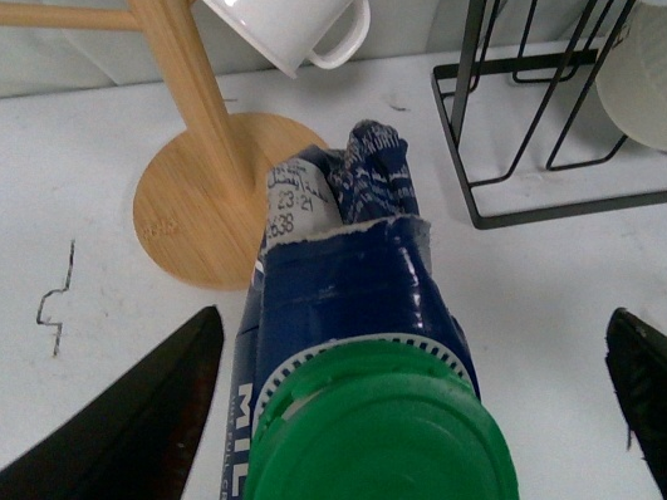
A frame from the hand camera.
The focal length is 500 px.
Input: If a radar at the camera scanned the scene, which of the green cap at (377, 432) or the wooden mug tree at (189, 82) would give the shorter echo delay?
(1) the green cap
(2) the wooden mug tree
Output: 1
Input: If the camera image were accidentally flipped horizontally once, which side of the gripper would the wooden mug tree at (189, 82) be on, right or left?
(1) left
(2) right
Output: 2
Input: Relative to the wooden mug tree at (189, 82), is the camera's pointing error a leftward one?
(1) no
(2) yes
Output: 1
